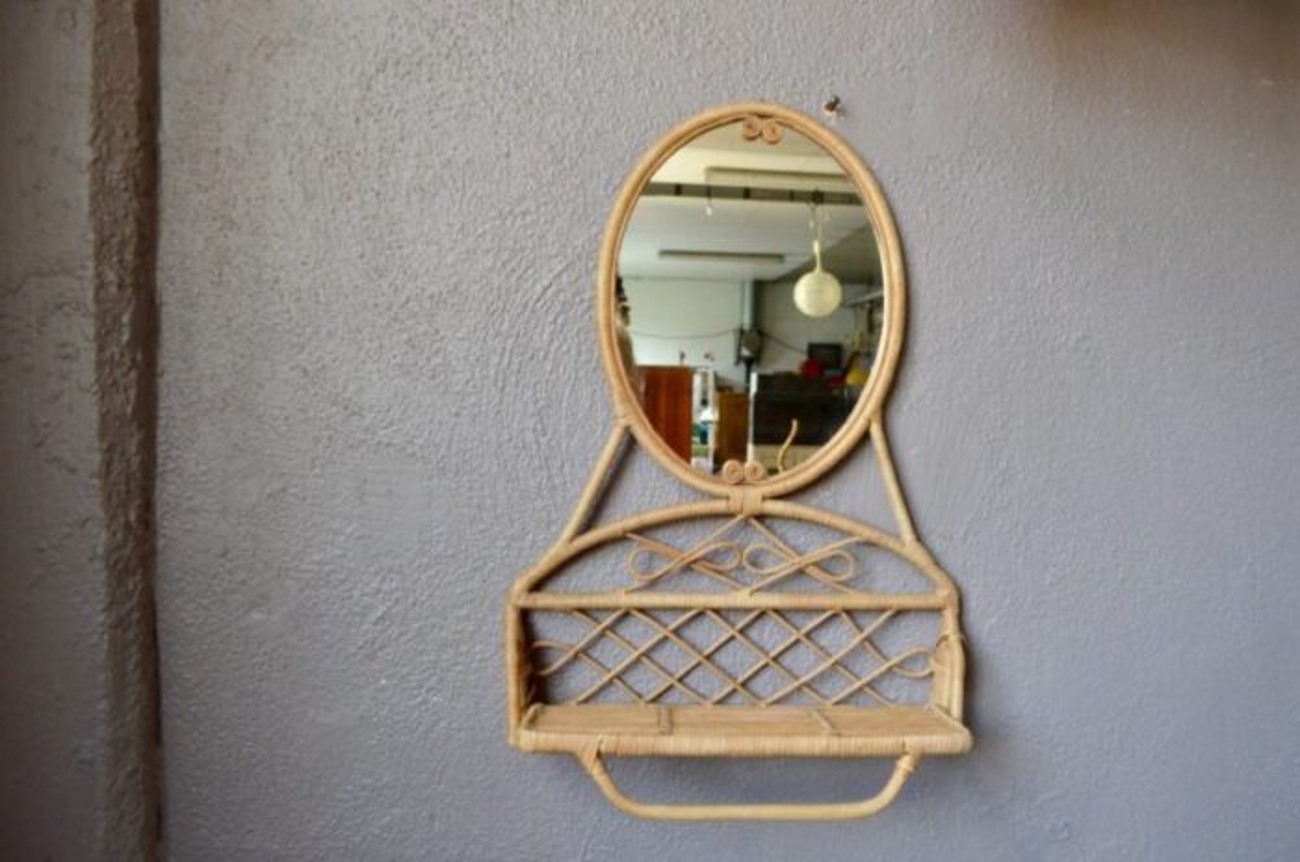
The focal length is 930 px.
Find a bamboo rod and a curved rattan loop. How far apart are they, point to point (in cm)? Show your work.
Bamboo rod: pixel (738, 602), depth: about 87.9 cm
Curved rattan loop: pixel (745, 807), depth: about 83.5 cm
Difference across the image: about 17.6 cm
Depth difference = 87.9 - 83.5 = 4.4 cm
Distance = sqrt(difference across the image^2 + depth difference^2) = sqrt(17.6^2 + 4.4^2) = 18.1 cm
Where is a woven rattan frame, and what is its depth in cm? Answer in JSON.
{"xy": [740, 584], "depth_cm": 89.6}
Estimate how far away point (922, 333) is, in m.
0.91
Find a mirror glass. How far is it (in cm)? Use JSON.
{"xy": [749, 300], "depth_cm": 91.0}
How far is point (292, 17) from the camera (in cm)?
85.1
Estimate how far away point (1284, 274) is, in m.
0.96
